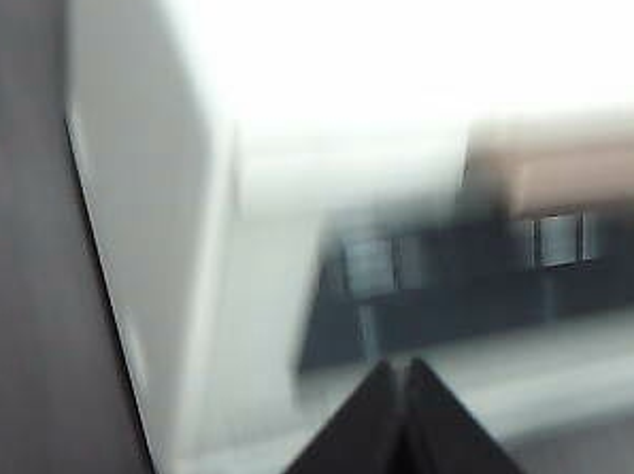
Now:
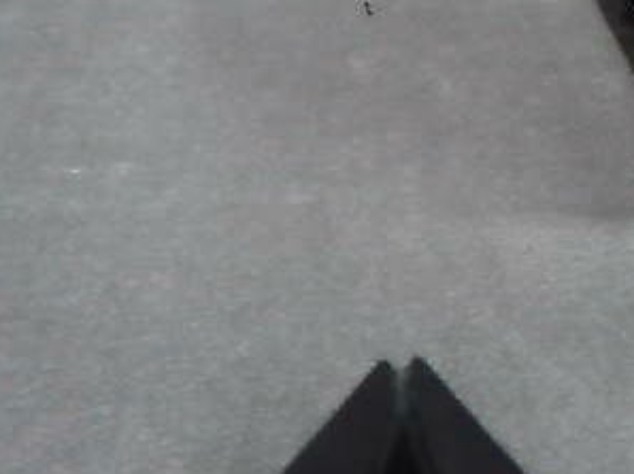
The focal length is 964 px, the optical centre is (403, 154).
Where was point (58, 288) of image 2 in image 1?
out of view
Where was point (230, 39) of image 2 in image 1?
out of view
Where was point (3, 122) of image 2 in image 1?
out of view
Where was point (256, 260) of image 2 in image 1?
out of view
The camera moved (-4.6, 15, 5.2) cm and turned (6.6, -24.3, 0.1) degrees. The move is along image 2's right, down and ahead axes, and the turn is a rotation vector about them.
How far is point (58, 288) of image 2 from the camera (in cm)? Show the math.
Match in image 1: out of view, so can't triangulate
Estimated depth ~ 31.0 cm
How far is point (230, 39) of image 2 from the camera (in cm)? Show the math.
Match in image 1: out of view, so can't triangulate
Estimated depth ~ 44.9 cm
